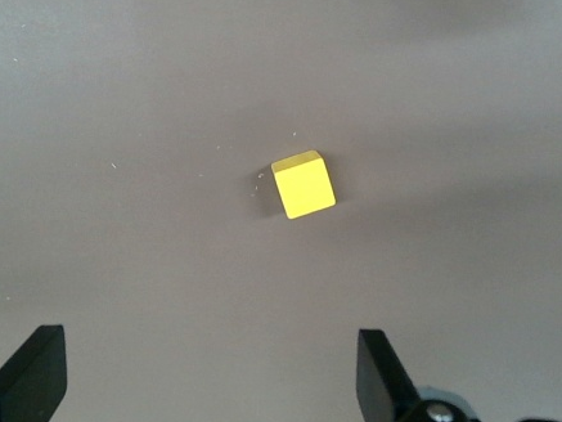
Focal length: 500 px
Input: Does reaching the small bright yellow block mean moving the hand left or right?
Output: right
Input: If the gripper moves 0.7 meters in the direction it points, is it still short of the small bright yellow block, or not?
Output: Nope.
